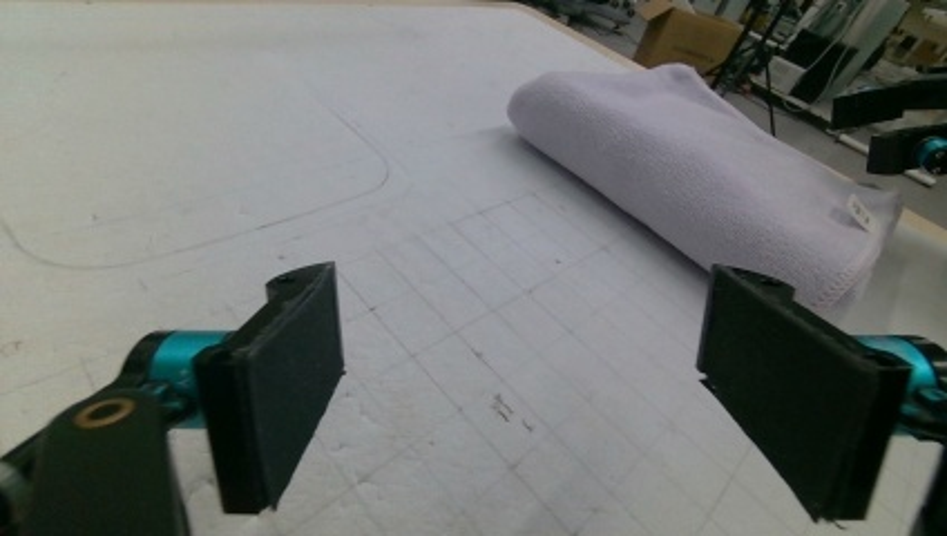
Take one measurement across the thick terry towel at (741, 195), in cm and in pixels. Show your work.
Real size ≈ 18.0 cm
Edges: (546, 76), (870, 273)
Size in pixels = √((870 − 546)² + (273 − 76)²) = 379 px
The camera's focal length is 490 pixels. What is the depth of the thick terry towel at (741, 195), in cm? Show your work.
Depth = focal length × real size / size in pixels = 490 × 18.0 / 379 = 23.3 cm
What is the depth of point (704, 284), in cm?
23.6
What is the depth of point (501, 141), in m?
0.290
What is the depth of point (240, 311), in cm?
15.7
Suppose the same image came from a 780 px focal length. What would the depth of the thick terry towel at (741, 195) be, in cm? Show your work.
Depth = focal length × real size / size in pixels = 780 × 18.0 / 379 = 37.0 cm
